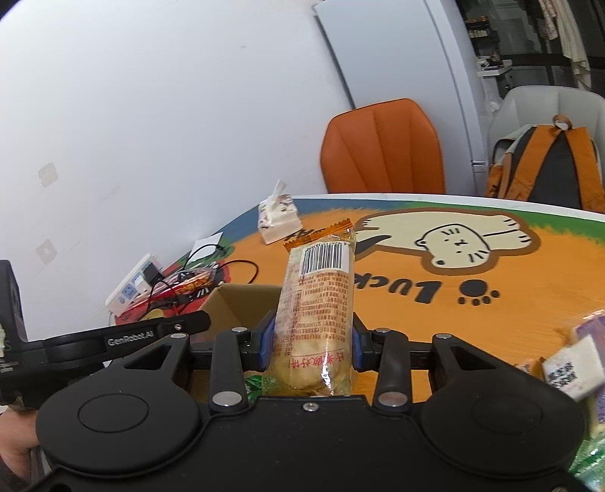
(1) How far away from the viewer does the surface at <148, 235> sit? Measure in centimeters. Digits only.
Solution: 70.8
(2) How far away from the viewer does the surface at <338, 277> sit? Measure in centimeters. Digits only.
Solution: 12.5
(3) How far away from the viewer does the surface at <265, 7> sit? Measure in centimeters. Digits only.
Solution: 78.9
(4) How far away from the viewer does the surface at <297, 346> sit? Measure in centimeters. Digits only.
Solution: 10.7
